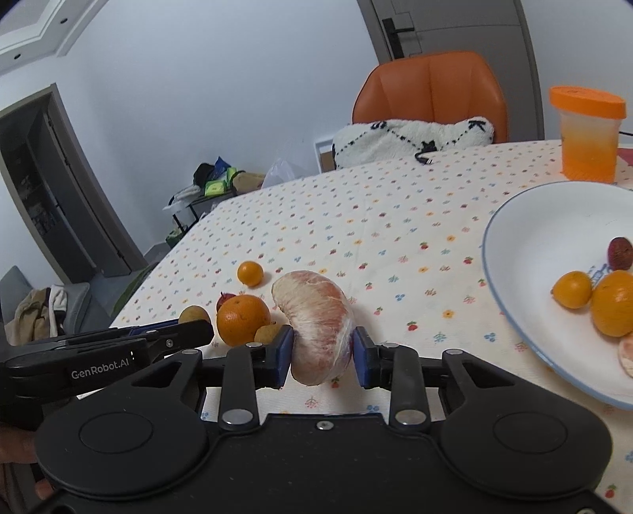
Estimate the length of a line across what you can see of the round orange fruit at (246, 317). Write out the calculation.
Real span ≈ 4.1 cm
Edge pixels: (216, 327), (269, 311)
Apparent span = √((269 - 216)² + (327 - 311)²) = 55 px
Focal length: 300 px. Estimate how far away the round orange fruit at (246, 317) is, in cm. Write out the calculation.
Distance from the camera = focal length × real span / apparent span = 300 × 4.1 / 55 = 22.4 cm
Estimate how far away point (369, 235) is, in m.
0.294
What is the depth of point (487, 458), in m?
0.040
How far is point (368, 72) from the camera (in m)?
1.352
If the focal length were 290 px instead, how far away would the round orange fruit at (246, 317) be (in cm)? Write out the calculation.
Distance from the camera = focal length × real span / apparent span = 290 × 4.1 / 55 = 21.6 cm
